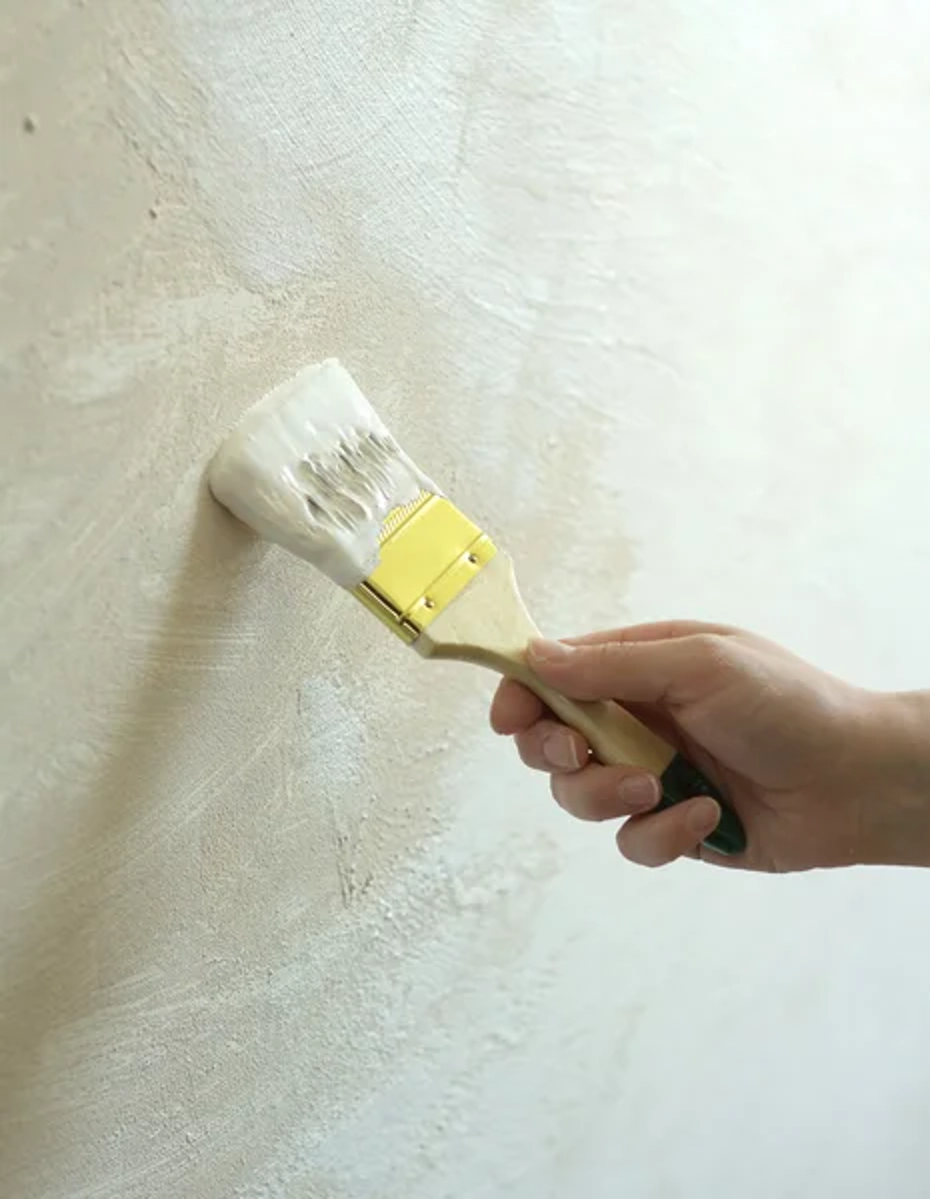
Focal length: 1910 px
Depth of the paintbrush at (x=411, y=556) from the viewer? 57.0 centimeters
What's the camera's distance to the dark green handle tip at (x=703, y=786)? 61.7 centimeters
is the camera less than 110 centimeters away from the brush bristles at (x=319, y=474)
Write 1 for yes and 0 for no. 1
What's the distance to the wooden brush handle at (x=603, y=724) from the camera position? 60.2 centimeters
